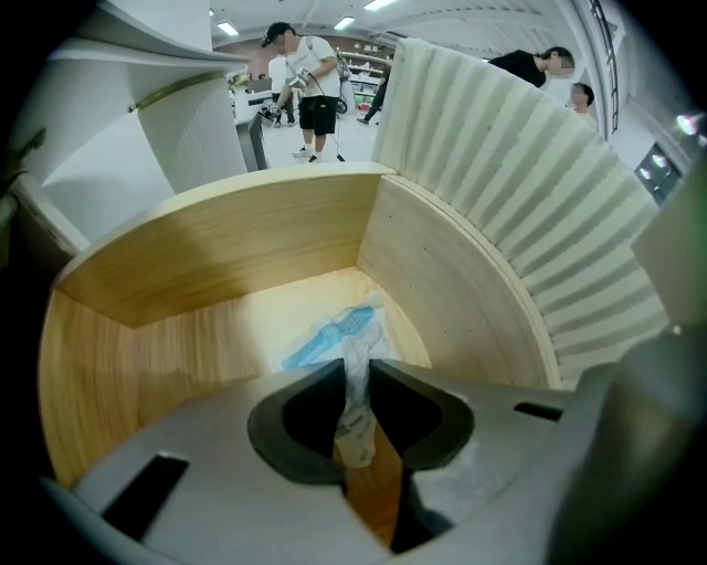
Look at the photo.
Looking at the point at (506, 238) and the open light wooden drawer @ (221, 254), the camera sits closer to the point at (506, 238).
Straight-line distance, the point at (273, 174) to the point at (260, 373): thirteen centimetres.
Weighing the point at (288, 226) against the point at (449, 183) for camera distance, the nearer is the point at (449, 183).
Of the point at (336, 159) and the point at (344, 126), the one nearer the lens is the point at (336, 159).
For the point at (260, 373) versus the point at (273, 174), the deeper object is the point at (260, 373).
